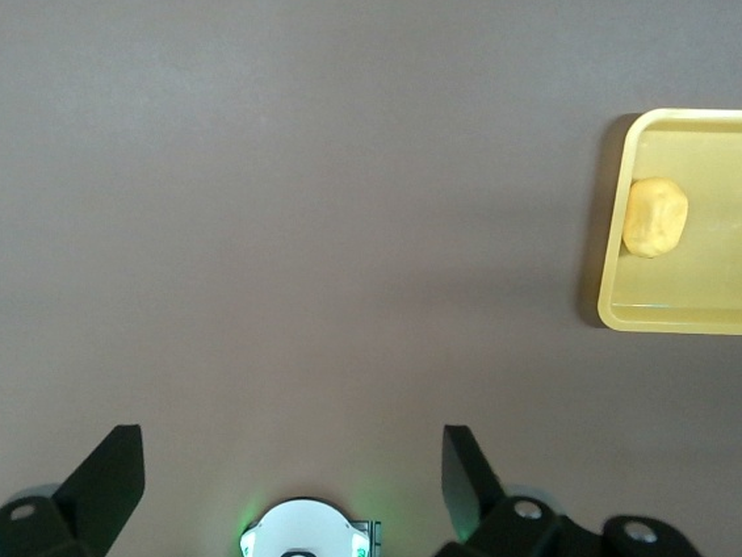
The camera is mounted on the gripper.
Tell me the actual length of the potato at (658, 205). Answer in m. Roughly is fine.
0.09

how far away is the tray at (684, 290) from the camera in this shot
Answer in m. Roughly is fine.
0.63

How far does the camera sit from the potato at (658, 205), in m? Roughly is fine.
0.57

